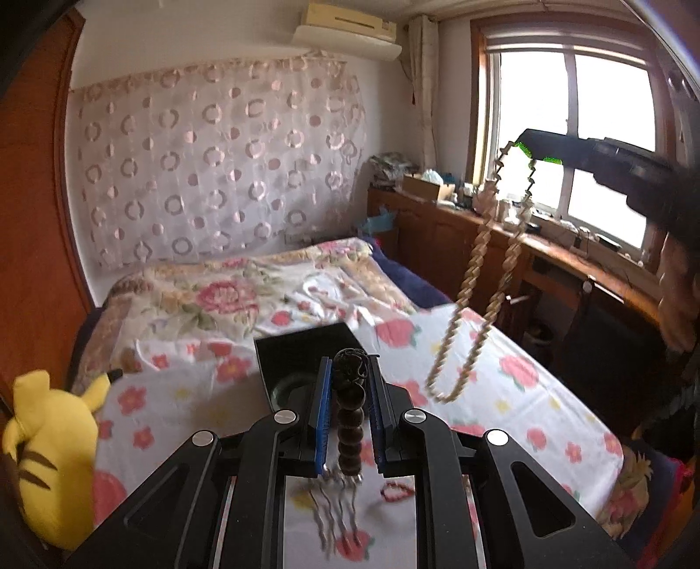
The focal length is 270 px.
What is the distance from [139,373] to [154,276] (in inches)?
37.35

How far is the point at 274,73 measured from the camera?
4.549 ft

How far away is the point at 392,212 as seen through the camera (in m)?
1.990

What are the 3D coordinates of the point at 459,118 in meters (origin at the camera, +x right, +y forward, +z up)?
(0.854, 1.628, 1.395)

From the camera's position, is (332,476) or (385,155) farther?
(385,155)

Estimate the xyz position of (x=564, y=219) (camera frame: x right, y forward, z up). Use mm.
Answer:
(1360, 1245, 492)

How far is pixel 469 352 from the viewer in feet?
1.342

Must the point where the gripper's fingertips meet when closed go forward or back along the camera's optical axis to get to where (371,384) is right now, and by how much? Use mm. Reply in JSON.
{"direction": "back", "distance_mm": 31}

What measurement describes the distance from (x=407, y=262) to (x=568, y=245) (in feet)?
3.888

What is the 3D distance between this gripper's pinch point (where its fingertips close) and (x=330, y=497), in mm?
184

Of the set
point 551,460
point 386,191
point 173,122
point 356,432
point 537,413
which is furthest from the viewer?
point 386,191

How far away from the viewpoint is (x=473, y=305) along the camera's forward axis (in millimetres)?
1524

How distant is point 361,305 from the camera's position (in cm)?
96.0

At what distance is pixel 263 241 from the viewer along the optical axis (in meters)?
2.031

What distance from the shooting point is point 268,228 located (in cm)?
200.5

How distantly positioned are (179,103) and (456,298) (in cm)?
232.3

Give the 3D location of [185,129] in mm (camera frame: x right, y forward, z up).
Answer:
(-1125, 1321, 1151)

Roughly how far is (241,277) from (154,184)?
1.138 m

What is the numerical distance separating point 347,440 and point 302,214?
211.9 cm

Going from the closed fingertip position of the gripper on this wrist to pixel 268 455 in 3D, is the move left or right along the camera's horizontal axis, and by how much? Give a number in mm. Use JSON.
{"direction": "left", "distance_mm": 22}

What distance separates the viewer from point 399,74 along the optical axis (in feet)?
5.792

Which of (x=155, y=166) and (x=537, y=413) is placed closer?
(x=537, y=413)

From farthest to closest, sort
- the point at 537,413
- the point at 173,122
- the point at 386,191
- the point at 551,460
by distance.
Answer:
the point at 386,191 > the point at 173,122 > the point at 537,413 > the point at 551,460

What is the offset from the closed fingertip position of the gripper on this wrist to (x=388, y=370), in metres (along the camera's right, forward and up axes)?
(0.057, 0.244, -0.070)

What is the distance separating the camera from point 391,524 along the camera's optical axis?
0.187 m

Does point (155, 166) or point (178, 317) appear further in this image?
point (155, 166)

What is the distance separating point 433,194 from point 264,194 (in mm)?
1228
